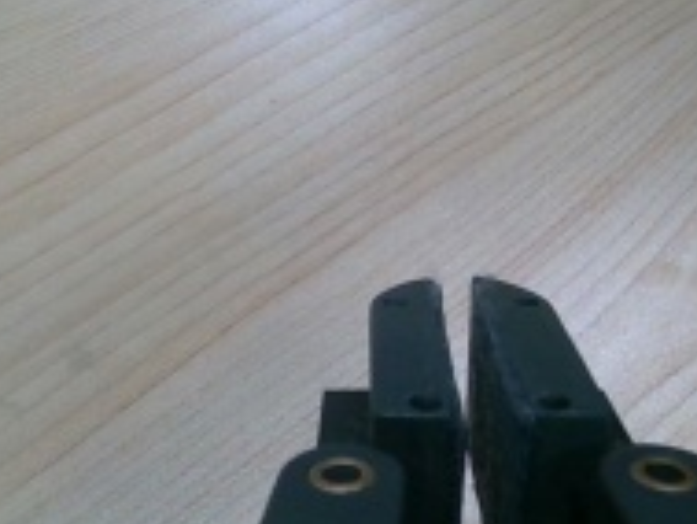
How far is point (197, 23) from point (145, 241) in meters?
0.075

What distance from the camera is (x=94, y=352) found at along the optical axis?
6.52 inches

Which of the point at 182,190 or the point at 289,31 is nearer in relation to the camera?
the point at 182,190

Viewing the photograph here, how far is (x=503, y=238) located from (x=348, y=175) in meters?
0.040

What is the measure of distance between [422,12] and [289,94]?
0.156 ft

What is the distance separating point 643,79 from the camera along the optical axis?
21.0 centimetres

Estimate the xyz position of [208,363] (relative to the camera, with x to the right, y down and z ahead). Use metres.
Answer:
(-0.028, 0.021, 0.164)

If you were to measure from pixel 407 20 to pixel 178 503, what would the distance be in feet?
0.471

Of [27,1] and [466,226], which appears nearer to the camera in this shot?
[466,226]

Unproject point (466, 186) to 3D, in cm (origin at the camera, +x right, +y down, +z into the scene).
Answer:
(2.8, -1.8, 18.9)

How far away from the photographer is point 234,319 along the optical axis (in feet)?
0.557

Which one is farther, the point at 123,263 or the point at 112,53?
the point at 112,53

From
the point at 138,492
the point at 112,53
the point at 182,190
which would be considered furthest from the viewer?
the point at 112,53

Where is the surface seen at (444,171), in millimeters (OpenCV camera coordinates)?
(23, -21, 192)

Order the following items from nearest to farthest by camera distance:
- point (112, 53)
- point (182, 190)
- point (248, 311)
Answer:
point (248, 311) < point (182, 190) < point (112, 53)

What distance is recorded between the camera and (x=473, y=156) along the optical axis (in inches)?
7.68

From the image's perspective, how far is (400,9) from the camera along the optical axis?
227 mm

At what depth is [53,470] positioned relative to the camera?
0.496 ft

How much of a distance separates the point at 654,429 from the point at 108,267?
11.9 cm

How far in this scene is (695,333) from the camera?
165 millimetres

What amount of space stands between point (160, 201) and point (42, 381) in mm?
50

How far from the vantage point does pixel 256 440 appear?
154 mm

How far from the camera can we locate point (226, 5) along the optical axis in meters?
0.229
